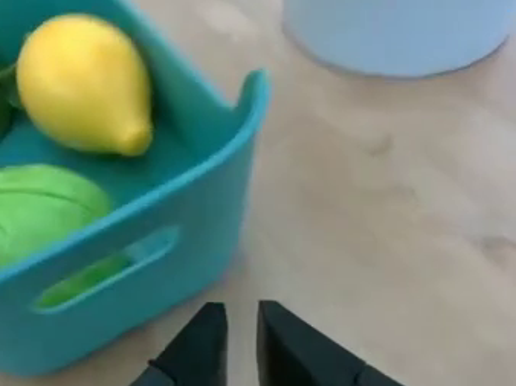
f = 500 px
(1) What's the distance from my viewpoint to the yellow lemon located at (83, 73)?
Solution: 15.7 centimetres.
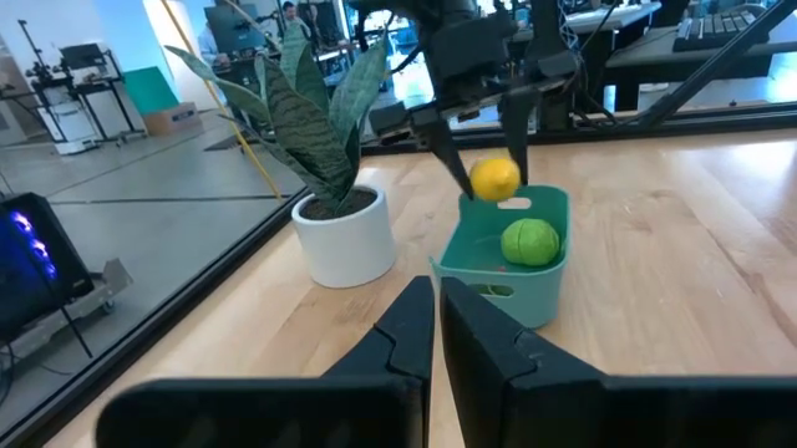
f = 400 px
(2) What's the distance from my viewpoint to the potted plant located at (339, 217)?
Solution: 39.4 centimetres.
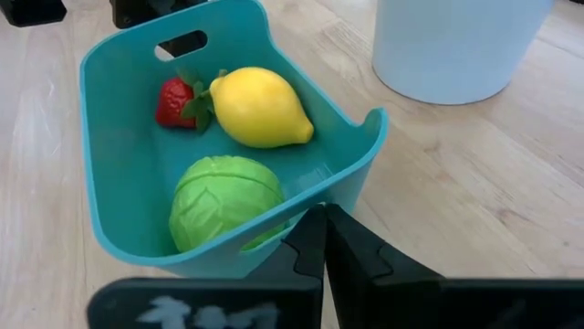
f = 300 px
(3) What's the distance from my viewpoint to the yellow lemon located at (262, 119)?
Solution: 15.6 centimetres.
